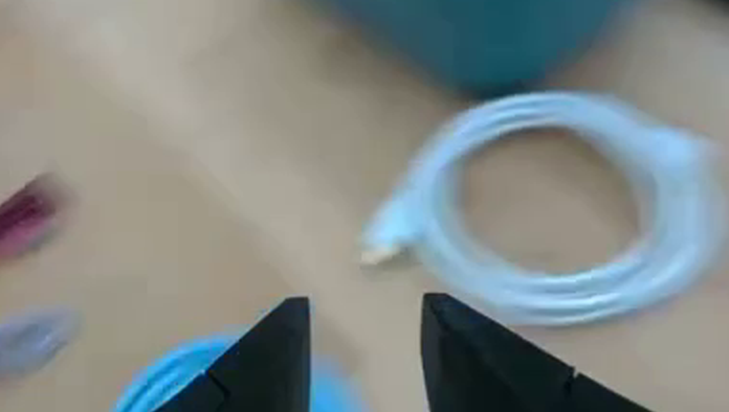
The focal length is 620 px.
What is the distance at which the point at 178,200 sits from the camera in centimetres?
37.6

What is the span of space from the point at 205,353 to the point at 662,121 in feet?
0.91

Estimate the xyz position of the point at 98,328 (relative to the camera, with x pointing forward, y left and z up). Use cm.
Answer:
(33.8, 15.1, -7.0)

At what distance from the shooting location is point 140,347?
329 mm

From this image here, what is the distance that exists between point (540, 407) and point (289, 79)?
14.45 inches

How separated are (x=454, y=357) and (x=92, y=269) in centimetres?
32.3

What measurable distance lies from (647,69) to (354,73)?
17.3 centimetres

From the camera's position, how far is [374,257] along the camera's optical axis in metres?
0.34

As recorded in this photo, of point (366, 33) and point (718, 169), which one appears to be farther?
point (366, 33)

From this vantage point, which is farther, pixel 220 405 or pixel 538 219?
pixel 538 219

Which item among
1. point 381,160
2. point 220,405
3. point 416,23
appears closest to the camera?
point 220,405

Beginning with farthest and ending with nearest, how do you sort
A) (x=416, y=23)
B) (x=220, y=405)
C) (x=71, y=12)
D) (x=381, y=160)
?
1. (x=71, y=12)
2. (x=381, y=160)
3. (x=416, y=23)
4. (x=220, y=405)

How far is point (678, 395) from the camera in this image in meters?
0.29

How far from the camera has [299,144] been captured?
385 mm

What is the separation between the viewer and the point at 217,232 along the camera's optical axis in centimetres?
36.0

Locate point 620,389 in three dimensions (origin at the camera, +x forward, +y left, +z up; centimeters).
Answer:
(29.1, -11.5, -8.3)

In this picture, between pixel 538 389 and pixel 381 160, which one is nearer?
pixel 538 389

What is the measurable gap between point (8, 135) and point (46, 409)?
8.29 inches

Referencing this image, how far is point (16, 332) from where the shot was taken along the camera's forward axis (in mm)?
338

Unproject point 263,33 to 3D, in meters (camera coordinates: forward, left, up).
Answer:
(0.438, 0.073, 0.123)

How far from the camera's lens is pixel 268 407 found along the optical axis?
0.213 ft

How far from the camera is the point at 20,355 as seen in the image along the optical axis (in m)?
0.33

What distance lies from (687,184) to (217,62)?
0.978 ft
